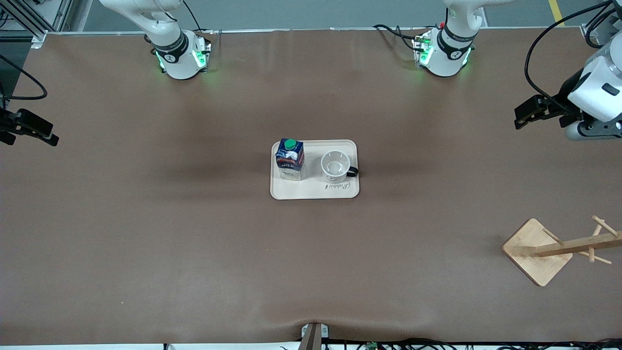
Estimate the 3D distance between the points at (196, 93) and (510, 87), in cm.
122.7
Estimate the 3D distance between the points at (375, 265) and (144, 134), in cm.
95.9
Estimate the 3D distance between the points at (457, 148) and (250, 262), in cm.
82.4
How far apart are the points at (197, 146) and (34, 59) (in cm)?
83.0
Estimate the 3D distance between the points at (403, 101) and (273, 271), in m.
0.783
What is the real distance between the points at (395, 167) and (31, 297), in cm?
125.1
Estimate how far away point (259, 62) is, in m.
1.301
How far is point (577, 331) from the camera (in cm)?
93.7
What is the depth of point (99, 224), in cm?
108.4
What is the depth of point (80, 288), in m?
1.010
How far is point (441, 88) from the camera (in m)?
1.252
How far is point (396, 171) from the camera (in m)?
1.130
